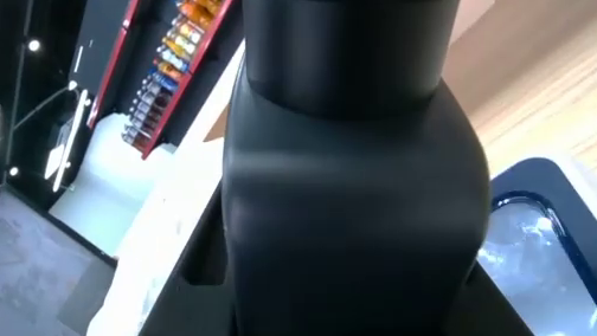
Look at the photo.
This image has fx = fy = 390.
viewer distance to the container at (556, 285): 11.8 centimeters
distance camera to the spot at pixel (167, 230): 40.1 centimeters
camera depth of the spot at pixel (94, 56): 237.4 centimeters
